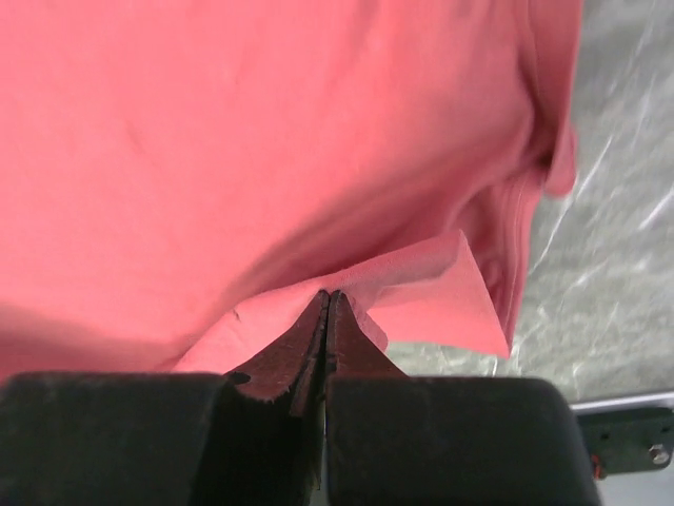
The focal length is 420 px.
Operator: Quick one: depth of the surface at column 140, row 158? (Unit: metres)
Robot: about 0.205 m
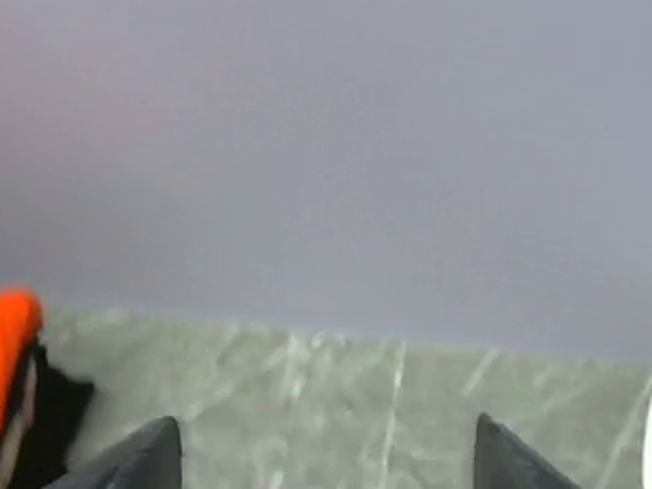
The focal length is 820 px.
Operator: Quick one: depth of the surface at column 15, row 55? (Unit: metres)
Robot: about 0.756 m
